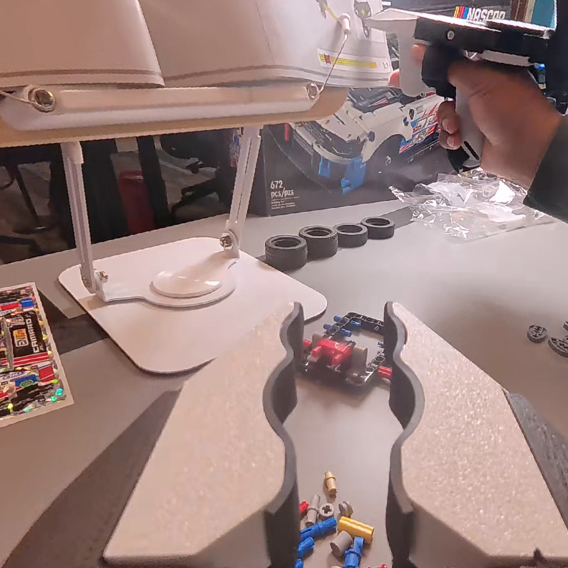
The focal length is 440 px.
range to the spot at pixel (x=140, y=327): 36 centimeters.
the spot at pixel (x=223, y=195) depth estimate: 65 centimeters.
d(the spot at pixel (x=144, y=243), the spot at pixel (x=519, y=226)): 47 centimeters.
